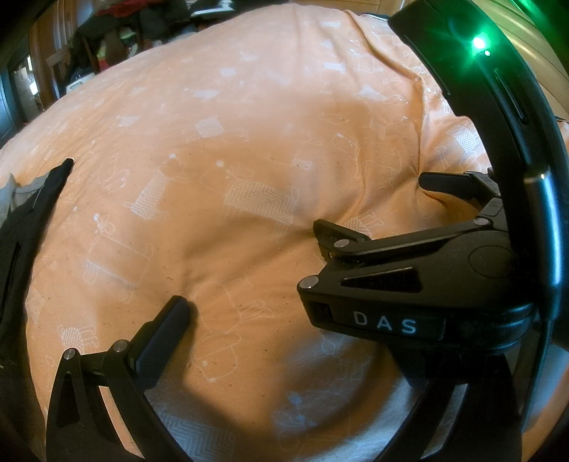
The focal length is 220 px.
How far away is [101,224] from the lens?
0.313 ft

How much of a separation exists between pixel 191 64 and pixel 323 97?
24.2 centimetres

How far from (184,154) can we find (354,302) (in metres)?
0.130

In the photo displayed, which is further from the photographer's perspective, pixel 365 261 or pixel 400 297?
pixel 365 261

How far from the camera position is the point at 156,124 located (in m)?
0.149

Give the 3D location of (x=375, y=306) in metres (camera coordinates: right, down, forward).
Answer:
(0.030, 0.023, 0.064)

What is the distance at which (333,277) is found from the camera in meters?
0.086

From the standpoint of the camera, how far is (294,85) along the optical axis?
175mm

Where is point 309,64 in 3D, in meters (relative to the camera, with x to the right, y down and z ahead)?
(0.030, -0.204, 0.200)

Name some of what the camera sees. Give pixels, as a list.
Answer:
- dark garment (25,227)

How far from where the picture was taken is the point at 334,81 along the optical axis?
18.1 centimetres

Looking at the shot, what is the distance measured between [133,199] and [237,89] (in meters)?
0.147

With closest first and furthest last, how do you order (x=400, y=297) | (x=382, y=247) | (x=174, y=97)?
(x=400, y=297) < (x=382, y=247) < (x=174, y=97)

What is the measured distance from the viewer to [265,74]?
0.639ft

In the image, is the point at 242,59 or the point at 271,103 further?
the point at 242,59

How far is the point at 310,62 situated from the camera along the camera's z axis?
201 mm

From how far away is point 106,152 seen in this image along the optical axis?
0.135 m

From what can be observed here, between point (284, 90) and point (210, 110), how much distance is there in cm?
7.0
